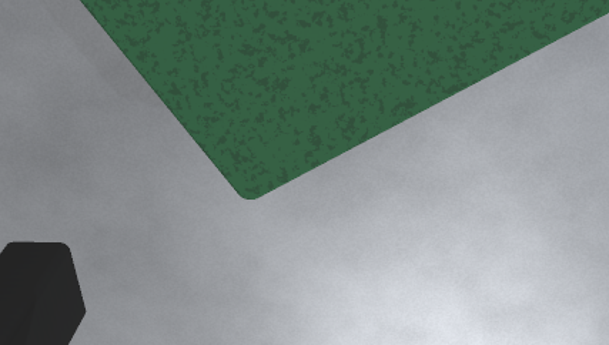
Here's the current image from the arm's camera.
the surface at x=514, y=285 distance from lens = 0.279 m
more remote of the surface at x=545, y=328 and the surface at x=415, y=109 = the surface at x=545, y=328
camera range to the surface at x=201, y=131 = 0.215 m
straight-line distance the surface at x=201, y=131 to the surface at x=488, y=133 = 0.089 m
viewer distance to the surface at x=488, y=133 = 0.250 m
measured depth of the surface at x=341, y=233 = 0.274 m
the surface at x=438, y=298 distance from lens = 0.285 m
